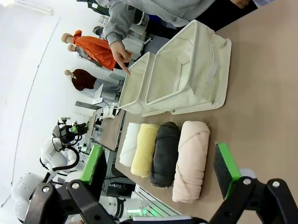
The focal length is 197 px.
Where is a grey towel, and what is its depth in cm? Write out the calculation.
Location: (164, 153)
Opposite edges: (160, 187), (171, 122)
Span in pixels = sqrt((171 - 160)^2 + (187 - 122)^2) = 66 px
True span ≈ 21.4 cm
Distance from the camera = focal length * true span / span in pixels = 197 * 21.4 / 66 = 63.9 cm
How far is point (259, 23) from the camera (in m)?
0.467
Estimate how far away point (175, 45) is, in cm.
67.0
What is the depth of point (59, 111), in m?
4.233
